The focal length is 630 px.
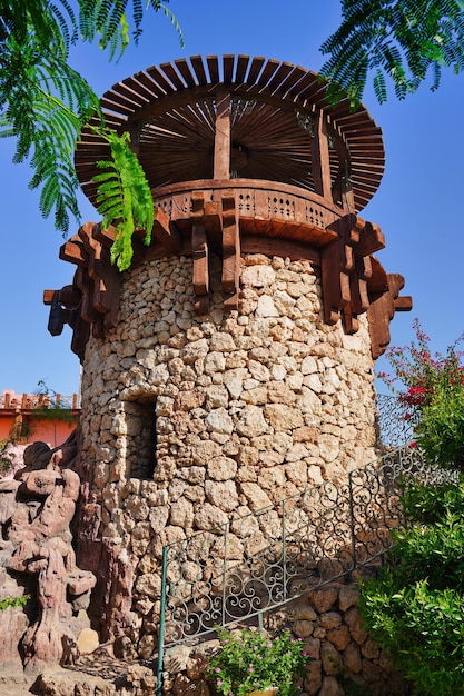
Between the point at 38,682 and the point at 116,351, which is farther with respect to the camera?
the point at 116,351

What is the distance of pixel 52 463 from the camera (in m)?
8.70

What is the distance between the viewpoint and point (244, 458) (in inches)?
283

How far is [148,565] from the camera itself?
702 cm

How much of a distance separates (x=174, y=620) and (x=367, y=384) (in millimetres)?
4144

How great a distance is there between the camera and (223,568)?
260 inches

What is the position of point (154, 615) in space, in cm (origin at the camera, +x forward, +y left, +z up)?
(680, 84, -289)

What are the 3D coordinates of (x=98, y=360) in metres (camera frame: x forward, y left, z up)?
(8.66, 1.84, -0.18)

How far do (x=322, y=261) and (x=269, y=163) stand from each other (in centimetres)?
300

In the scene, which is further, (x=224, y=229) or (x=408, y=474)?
(x=224, y=229)

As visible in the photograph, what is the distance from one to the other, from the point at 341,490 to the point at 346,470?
35 cm

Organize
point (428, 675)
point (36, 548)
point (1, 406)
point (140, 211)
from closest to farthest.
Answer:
point (140, 211), point (428, 675), point (36, 548), point (1, 406)

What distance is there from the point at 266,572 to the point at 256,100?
19.6 ft

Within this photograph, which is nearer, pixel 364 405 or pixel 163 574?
pixel 163 574

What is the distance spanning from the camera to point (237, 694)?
520 centimetres

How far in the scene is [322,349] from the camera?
796 centimetres

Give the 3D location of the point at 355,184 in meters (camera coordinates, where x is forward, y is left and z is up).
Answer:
(10.32, -2.03, 2.69)

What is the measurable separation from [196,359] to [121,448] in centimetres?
145

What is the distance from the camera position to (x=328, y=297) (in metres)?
8.12

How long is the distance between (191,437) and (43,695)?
296 cm

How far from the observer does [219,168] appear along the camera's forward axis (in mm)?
8094

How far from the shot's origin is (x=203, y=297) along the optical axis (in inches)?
305

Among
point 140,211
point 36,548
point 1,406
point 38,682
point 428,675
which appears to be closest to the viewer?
point 140,211
